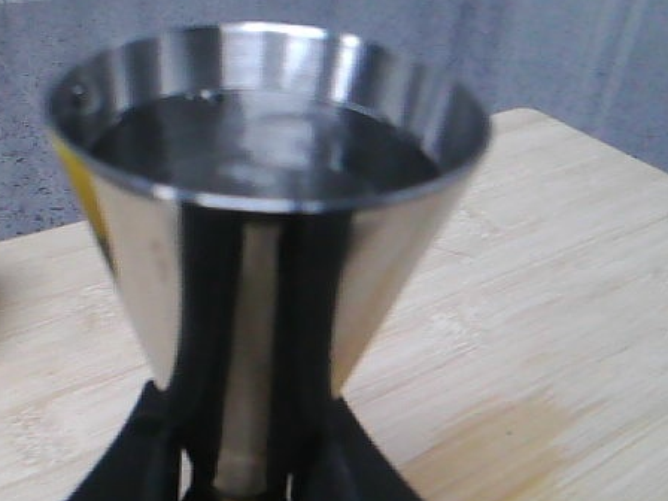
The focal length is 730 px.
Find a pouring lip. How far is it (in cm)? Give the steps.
Position in the image: (61, 109)
Endpoints: (49, 117), (489, 117)
Size in pixels = 489 - 49 = 440 px
Real size ≈ 4.6 cm
Distance from the camera = focal length × real size / size in pixels = 730 × 4.6 / 440 = 7.6 cm
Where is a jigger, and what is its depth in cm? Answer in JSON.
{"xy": [267, 175], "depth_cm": 9.4}
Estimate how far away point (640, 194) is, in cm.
29.8
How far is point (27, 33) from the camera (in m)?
0.479
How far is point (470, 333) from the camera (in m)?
0.223
